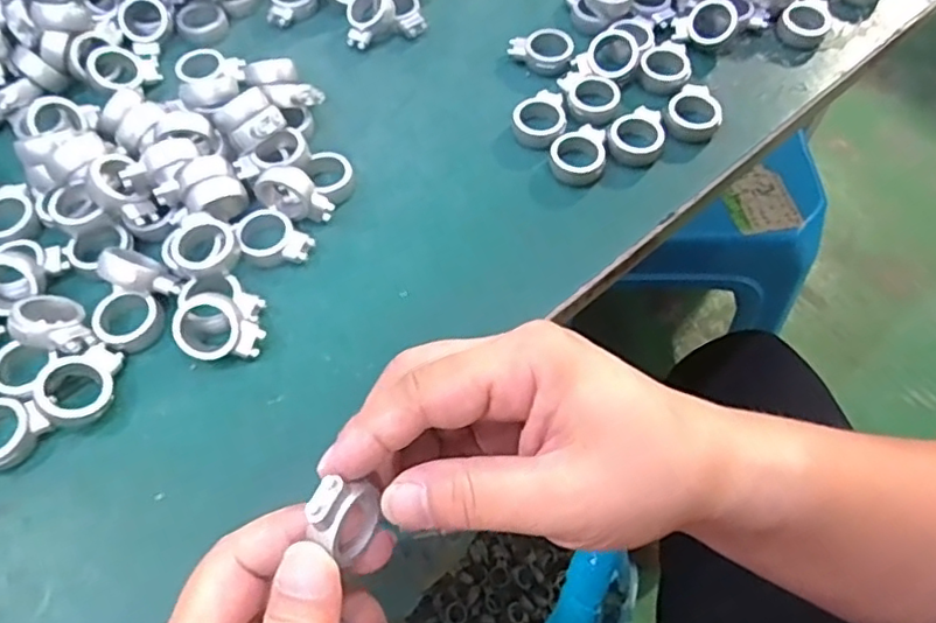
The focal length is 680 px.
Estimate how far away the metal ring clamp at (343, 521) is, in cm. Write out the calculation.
Edge pixels: (340, 477), (340, 567)
True size ~ 2.7 cm
Apparent size = 567 - 477 = 90 px
Distance = focal length * true size / apparent size = 680 * 2.7 / 90 = 20.4 cm
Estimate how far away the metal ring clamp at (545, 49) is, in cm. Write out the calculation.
Edge pixels: (507, 52), (574, 52)
True size ~ 3.6 cm
Apparent size = 574 - 507 = 67 px
Distance = focal length * true size / apparent size = 680 * 3.6 / 67 = 36.5 cm
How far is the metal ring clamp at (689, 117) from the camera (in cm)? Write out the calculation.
Edge pixels: (692, 84), (692, 143)
True size ~ 2.9 cm
Apparent size = 143 - 84 = 59 px
Distance = focal length * true size / apparent size = 680 * 2.9 / 59 = 33.4 cm
